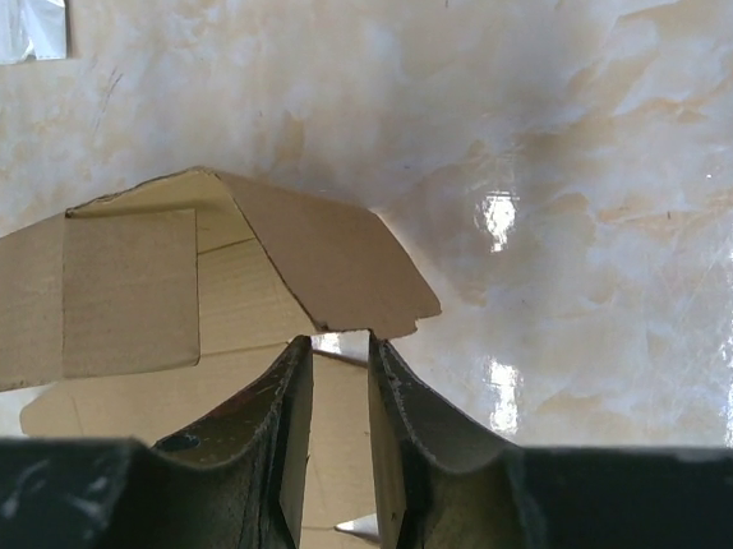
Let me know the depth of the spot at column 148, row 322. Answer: It's roughly 5 inches from the lens.
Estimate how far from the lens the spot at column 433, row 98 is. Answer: Maybe 7 inches.
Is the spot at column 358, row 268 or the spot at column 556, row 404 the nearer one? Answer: The spot at column 358, row 268, it seems.
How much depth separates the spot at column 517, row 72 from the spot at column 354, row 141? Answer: Approximately 1 inch.
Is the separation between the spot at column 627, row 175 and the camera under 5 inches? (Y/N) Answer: N.
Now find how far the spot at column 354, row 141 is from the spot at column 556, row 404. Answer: Approximately 5 inches.
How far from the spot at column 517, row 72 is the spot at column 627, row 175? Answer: roughly 2 inches
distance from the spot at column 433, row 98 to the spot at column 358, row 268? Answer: It's about 3 inches.
